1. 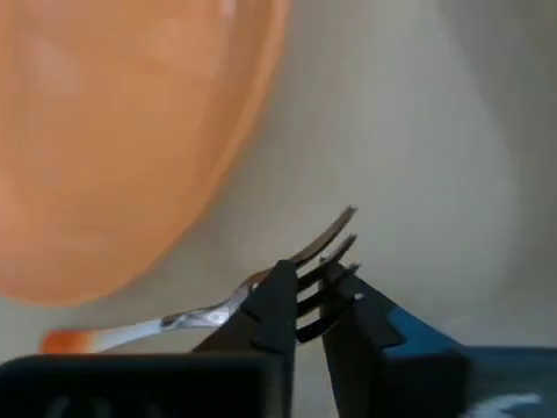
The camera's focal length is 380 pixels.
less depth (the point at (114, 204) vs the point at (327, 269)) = point at (327, 269)
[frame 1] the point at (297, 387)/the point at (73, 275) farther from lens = point at (73, 275)
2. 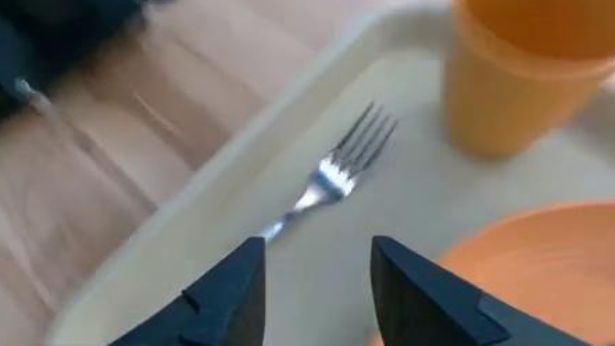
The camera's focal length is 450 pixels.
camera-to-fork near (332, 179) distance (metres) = 0.278
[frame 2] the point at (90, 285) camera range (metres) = 0.246
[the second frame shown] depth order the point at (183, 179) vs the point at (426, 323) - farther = point at (183, 179)
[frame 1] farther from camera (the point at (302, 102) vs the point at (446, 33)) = point at (302, 102)
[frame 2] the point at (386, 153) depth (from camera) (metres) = 0.282
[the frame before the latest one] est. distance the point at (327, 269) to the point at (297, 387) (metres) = 0.063
